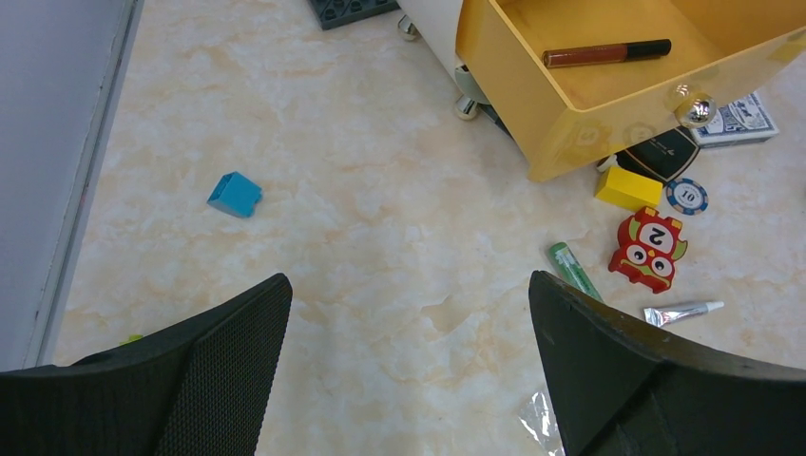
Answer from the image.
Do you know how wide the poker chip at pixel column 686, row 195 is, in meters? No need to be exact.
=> Roughly 0.04 m.
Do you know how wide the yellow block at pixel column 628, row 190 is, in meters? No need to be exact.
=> Roughly 0.03 m.
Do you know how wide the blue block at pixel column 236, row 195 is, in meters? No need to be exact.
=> Roughly 0.04 m.
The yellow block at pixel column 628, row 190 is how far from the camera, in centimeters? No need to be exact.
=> It's 38 cm away.
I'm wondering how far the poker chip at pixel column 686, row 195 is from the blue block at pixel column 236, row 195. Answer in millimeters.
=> About 429 mm apart.
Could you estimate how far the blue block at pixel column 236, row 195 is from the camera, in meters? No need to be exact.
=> Somewhere near 0.37 m.
